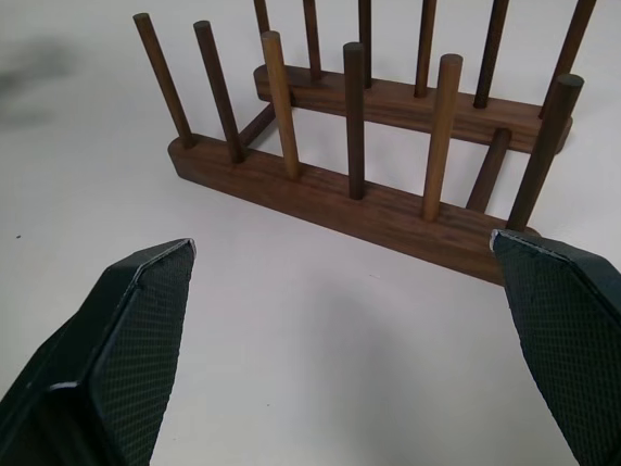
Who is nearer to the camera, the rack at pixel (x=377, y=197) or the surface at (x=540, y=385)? surface at (x=540, y=385)
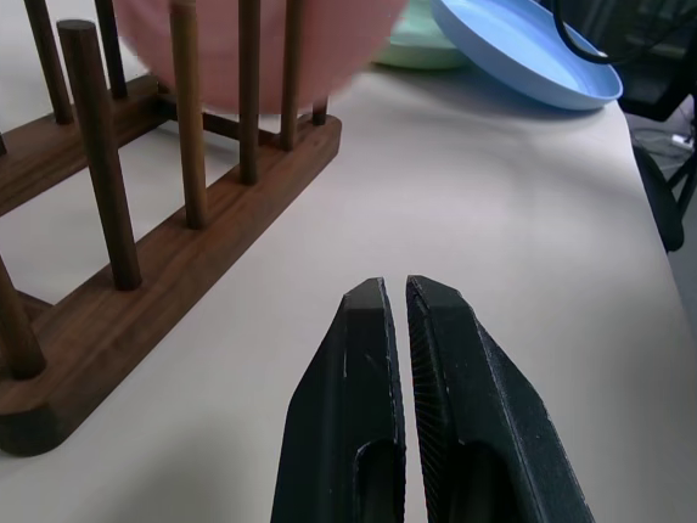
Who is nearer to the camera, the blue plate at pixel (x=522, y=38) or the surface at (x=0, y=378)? surface at (x=0, y=378)
